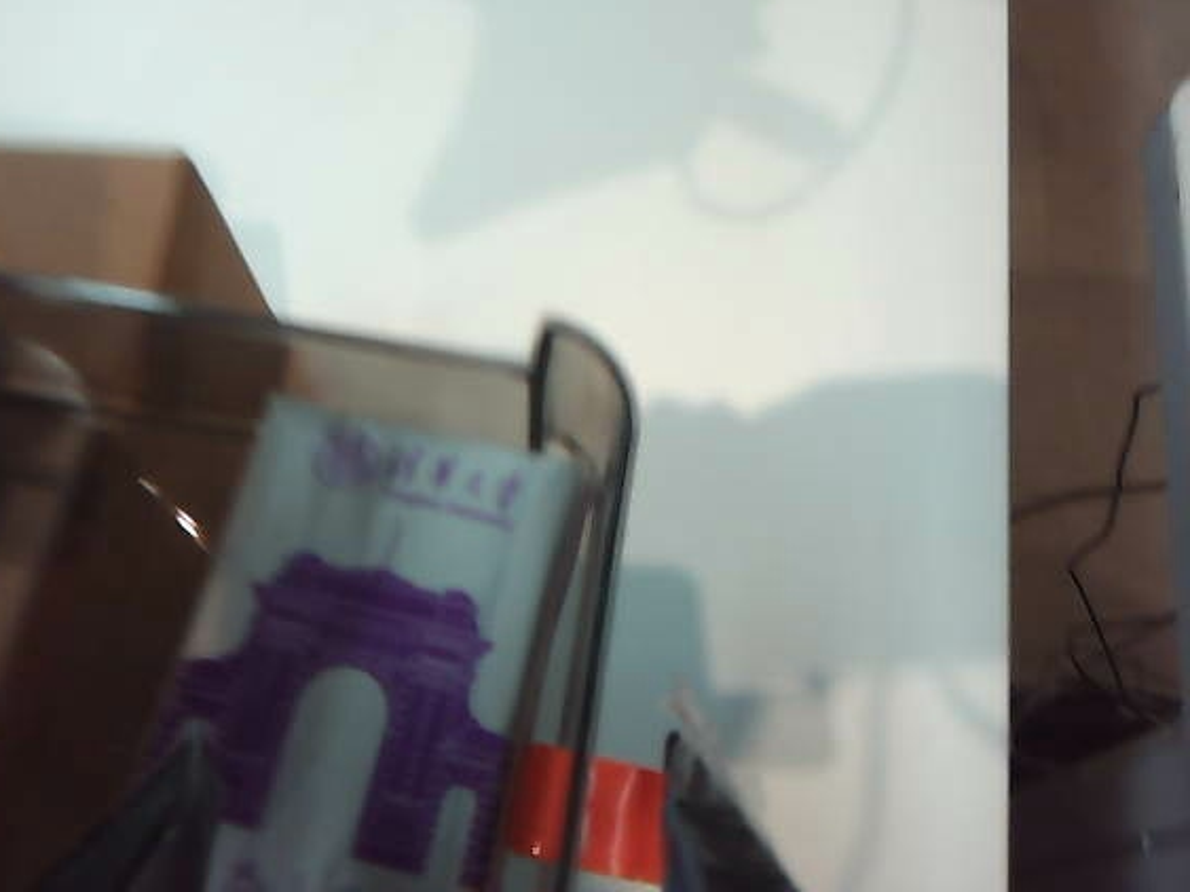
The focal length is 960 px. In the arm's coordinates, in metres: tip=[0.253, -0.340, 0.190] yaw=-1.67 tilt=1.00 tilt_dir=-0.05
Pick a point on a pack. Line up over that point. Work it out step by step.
Pack: pixel (368, 681)
Spot straight below the gripper: (479, 806)
Offset right in the picture ≈ -0.016 m
Offset up in the picture ≈ 0.016 m
Picture right, in the arm's axes = (cos(yaw), sin(yaw)) = (cos(-1.67), sin(-1.67)) = (-0.099, -0.995)
Picture up, in the arm's axes = (-sin(yaw), cos(yaw)) = (0.995, -0.099)
Move = offset right * picture right + offset up * picture up = -0.016 * (-0.099, -0.995) + 0.016 * (0.995, -0.099) = (0.018, 0.014) m
New position = tip + move = (0.253, -0.340) + (0.018, 0.014) = (0.271, -0.326) m
Length of the move = sqrt(0.018^2 + 0.014^2) = 0.023 m
Already lined up (within 0.02 m)? 0.023 >= 0.02, so no
